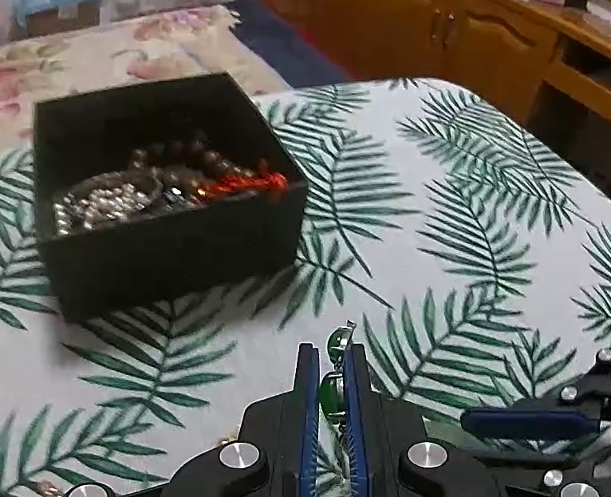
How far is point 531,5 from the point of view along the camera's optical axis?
1.15 meters

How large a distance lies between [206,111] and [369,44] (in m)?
1.58

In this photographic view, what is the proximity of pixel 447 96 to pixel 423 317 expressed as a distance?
0.29 metres

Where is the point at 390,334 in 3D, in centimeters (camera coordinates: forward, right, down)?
(24.4, 4.3, 4.4)

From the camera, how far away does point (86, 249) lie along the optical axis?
0.635ft

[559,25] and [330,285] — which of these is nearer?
[330,285]

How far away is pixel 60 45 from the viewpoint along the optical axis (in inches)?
44.30

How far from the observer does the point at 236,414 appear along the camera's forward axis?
20.2 centimetres

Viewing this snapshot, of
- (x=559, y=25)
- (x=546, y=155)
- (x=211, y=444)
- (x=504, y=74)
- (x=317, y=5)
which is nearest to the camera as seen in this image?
(x=211, y=444)

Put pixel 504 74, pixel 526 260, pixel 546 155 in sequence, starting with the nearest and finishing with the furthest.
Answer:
pixel 526 260, pixel 546 155, pixel 504 74

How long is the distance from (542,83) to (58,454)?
138.8cm

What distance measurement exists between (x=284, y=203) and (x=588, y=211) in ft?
0.88

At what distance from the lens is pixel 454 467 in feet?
0.25

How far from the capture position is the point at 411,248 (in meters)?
0.29

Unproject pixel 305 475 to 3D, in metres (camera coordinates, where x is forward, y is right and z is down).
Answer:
(0.078, 0.000, 0.039)

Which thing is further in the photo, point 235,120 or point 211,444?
point 235,120

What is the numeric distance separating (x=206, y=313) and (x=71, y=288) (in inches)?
2.68

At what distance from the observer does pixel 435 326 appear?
0.25 m

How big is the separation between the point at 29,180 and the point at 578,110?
5.274 ft

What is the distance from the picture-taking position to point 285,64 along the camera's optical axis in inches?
45.39

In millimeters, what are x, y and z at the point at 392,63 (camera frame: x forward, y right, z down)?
(1645, 307, -660)

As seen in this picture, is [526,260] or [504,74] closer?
[526,260]

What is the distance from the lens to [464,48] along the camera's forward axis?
4.498ft
